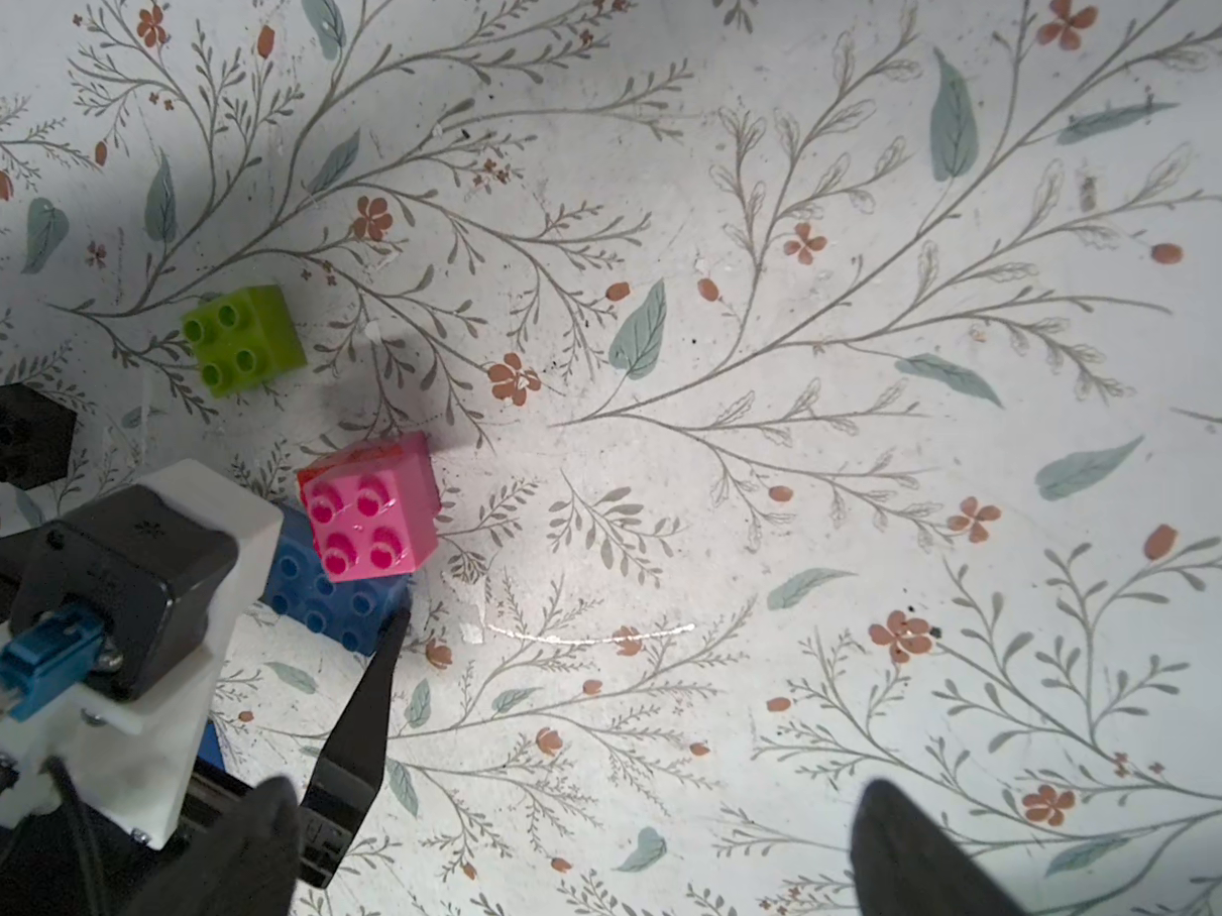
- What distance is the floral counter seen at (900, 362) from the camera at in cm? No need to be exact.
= 22
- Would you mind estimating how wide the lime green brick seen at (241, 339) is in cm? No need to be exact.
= 4
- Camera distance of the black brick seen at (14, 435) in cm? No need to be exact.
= 28
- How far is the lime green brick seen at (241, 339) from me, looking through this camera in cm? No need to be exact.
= 25
